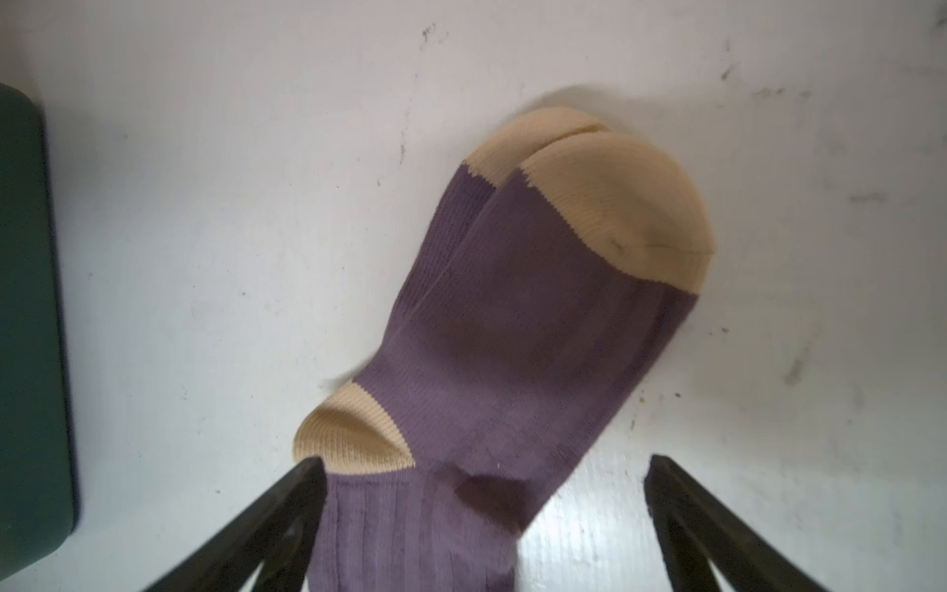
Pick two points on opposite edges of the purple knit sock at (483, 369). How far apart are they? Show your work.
Real size: about 8.9 cm
Edges: (402, 317), (594, 440)
Size in pixels = sqrt((594 - 402)^2 + (440 - 317)^2) = 228 px
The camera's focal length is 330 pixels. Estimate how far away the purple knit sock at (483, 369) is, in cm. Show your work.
Distance = focal length * real size / size in pixels = 330 * 8.9 / 228 = 12.9 cm
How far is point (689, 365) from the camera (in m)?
0.123
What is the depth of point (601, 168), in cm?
11.3
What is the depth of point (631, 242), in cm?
11.6
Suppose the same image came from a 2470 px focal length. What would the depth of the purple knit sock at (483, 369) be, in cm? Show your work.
Distance = focal length * real size / size in pixels = 2470 * 8.9 / 228 = 96.4 cm
